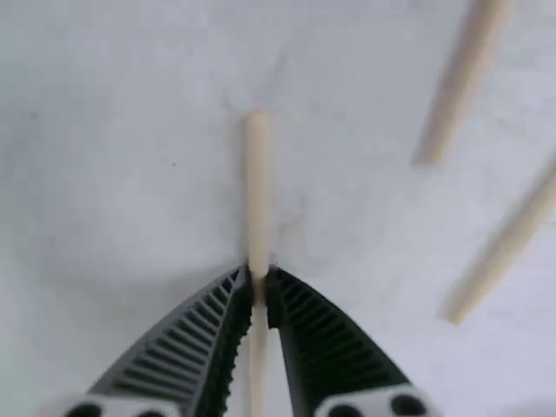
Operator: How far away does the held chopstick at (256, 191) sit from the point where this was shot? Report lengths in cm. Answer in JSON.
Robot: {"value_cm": 13.3}
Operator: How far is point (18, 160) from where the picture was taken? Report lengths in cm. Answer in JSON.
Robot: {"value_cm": 12.2}
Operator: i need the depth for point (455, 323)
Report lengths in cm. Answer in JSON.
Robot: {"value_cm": 16.9}
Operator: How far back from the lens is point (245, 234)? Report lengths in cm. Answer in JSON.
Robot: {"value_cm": 14.4}
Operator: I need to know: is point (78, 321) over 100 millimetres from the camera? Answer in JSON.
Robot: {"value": true}
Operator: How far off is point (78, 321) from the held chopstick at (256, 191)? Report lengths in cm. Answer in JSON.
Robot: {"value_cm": 8.9}
